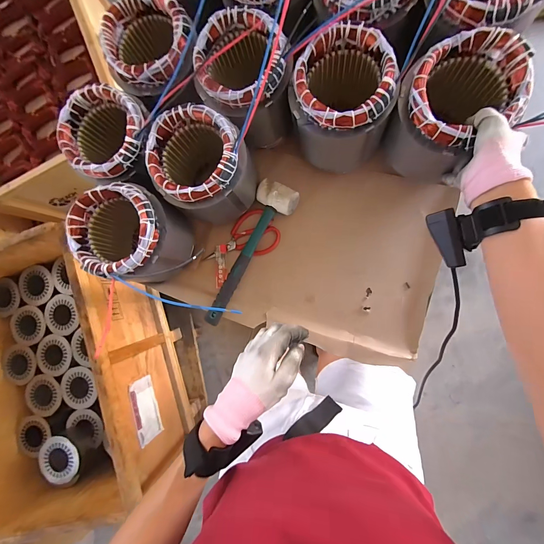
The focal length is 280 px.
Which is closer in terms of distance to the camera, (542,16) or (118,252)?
(118,252)

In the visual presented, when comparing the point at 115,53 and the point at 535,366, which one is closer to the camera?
the point at 535,366

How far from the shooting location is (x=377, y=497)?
23.5 cm

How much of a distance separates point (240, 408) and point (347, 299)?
0.282m

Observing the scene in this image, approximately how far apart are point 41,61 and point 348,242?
51.40 inches

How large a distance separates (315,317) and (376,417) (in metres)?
0.195

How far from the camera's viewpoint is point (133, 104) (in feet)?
1.409

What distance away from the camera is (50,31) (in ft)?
3.385

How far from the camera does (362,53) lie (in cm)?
39.9

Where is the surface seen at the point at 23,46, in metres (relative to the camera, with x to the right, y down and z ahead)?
(-0.925, -0.838, 1.040)

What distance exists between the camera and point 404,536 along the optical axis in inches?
7.21

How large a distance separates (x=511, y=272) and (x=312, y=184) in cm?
34.1

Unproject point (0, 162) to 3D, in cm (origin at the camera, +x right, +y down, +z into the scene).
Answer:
(-101.9, -41.0, 105.2)

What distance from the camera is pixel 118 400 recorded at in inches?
31.30

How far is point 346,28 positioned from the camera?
0.377 m

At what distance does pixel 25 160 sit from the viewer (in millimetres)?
994

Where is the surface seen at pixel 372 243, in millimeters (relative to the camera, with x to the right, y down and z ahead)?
(180, -51, 502)

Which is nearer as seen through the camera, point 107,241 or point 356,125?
point 356,125

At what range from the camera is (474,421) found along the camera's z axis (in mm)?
1047

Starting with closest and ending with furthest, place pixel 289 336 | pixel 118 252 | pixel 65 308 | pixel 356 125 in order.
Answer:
1. pixel 289 336
2. pixel 356 125
3. pixel 118 252
4. pixel 65 308

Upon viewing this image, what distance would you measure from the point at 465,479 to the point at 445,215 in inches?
48.77

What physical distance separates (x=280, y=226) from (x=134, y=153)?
0.882ft

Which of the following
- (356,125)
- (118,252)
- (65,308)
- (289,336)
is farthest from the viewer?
(65,308)
